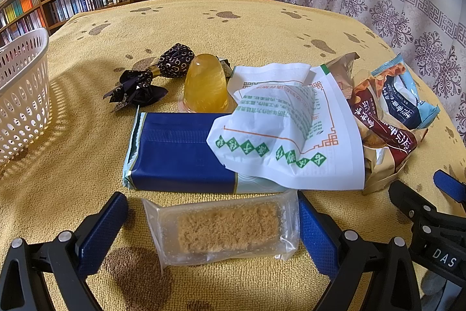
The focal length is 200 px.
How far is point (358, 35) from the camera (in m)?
0.297
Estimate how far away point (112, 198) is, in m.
0.096
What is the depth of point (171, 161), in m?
0.112
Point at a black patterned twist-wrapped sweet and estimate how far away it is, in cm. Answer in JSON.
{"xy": [135, 89], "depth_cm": 14.6}
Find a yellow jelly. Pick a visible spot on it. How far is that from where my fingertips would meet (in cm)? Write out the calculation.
Where the fingertips would meet: at (205, 190), depth ≈ 13.1 cm
Yellow jelly: at (205, 93), depth ≈ 13.8 cm
Forward = object depth - fingertip depth = 13.8 - 13.1 = 0.7 cm
Right of the fingertips ≈ 0.0 cm
Down from the fingertips ≈ -6.6 cm
Straight-line distance = sqrt(forward^2 + right^2 + down^2) = sqrt(0.7^2 + 0.0^2 + (-6.6)^2) = 6.6 cm
